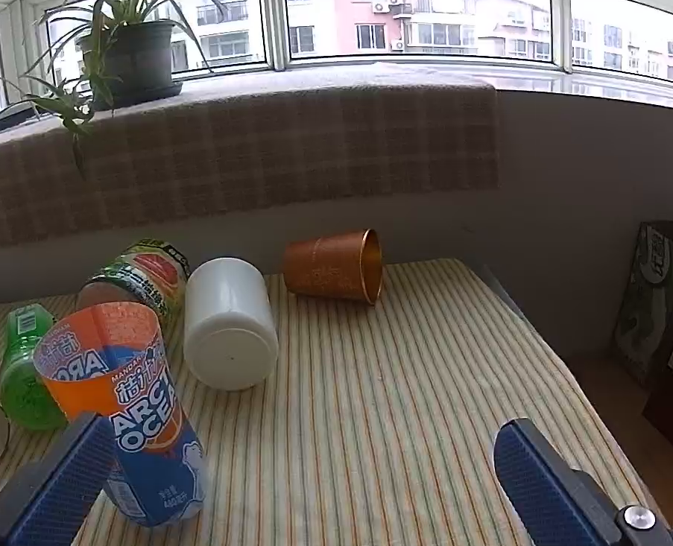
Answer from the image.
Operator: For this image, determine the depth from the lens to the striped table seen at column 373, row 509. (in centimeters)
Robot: 24.9 cm
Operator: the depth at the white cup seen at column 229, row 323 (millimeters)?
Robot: 317 mm
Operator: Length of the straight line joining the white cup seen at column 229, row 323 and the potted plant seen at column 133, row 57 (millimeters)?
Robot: 462 mm
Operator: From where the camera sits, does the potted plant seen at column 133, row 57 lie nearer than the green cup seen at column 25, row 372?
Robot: nope
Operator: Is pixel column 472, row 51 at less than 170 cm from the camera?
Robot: yep
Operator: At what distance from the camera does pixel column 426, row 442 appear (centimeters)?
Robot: 29.4 cm
